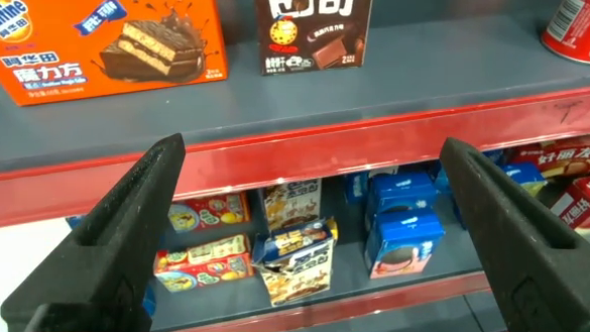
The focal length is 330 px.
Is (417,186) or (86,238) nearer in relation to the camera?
(86,238)

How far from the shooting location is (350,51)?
0.905 ft

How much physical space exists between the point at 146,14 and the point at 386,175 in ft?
1.495

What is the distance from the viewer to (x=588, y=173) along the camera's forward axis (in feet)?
2.248

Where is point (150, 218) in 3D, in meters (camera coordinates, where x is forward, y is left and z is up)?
(0.094, 0.042, -0.015)

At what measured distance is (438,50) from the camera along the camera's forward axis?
307mm

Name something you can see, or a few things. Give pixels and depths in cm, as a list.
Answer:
- orange box (105, 40): 23.2 cm

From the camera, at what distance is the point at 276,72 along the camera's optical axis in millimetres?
278

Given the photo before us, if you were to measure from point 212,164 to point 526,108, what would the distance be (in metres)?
0.251

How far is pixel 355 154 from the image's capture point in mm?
253

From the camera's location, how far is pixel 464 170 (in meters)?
0.108

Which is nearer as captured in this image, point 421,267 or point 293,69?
point 293,69

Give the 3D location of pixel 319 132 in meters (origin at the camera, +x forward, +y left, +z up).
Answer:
(0.241, -0.018, 0.024)

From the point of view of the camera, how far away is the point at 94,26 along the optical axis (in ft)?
0.736

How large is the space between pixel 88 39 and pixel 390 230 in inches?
17.72

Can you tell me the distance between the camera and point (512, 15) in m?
0.357

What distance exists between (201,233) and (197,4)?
0.486 metres

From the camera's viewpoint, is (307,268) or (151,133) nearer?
(151,133)
